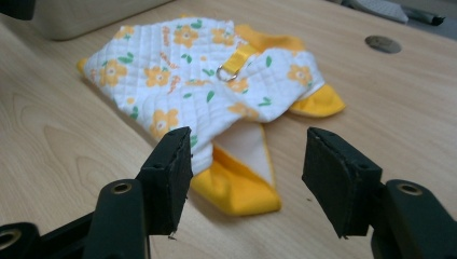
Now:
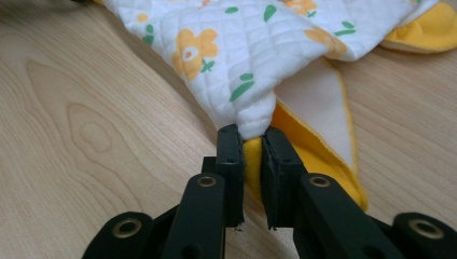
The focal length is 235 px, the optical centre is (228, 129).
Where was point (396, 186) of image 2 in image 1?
[299, 202]
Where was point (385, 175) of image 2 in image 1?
[292, 195]
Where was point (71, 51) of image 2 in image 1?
[76, 117]
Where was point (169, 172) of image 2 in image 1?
hidden
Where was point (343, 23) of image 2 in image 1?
[263, 98]
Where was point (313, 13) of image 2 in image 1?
[246, 90]
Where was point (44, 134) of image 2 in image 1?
[59, 179]
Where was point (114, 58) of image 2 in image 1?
[110, 122]
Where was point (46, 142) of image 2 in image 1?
[61, 185]
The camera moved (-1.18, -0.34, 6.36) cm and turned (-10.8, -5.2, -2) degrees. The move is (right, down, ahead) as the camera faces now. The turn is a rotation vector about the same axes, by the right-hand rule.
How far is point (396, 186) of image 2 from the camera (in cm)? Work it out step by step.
Same point in image 1: (299, 202)
Lens distortion: small
With the camera's turn undone = (299, 202) rotated by (10.8, 5.2, 2) degrees = (318, 160)
Shift in x = 318 - 396 = -78 px
Pixels from centre = 318 - 228 = 90 px
Depth = (focal length · move right - pixels from centre · move ahead) / shift = (235 · (-1.18) - 90 · 6.36) / (-78) = (-277.3 - 572.4) / (-78) = -849.7 / (-78) = 10.9 cm
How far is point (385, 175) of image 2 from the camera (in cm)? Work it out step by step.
Same point in image 1: (292, 195)
Lens distortion: small
With the camera's turn undone = (292, 195) rotated by (10.8, 5.2, 2) degrees = (311, 153)
Shift in x = 311 - 385 = -74 px
Pixels from centre = 311 - 228 = 83 px
Depth = (focal length · move right - pixels from centre · move ahead) / shift = (235 · (-1.18) - 83 · 6.36) / (-74) = (-277.3 - 527.88) / (-74) = -805.18 / (-74) = 10.9 cm
